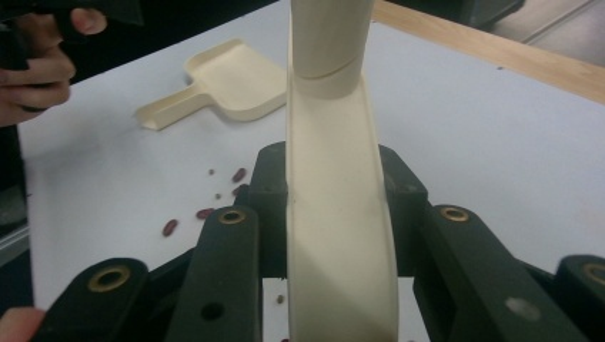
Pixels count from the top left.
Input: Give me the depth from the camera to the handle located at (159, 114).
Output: ~34.8 centimetres
